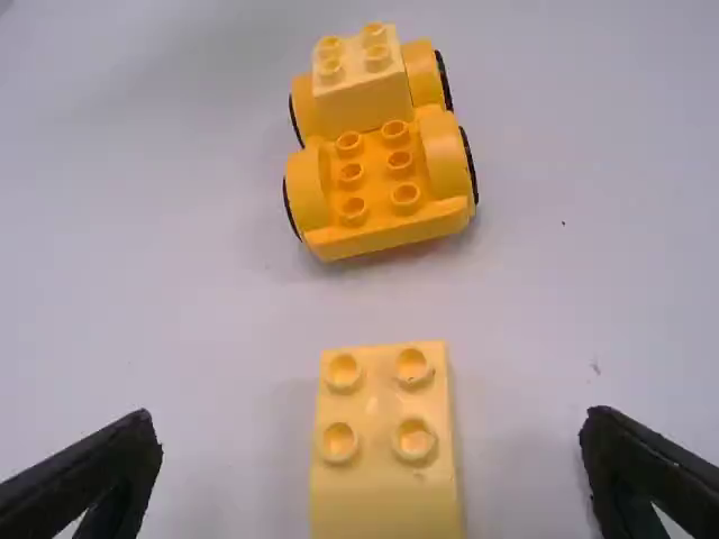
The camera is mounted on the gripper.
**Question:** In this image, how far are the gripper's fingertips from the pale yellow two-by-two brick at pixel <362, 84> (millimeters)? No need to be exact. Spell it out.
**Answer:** one hundred seven millimetres

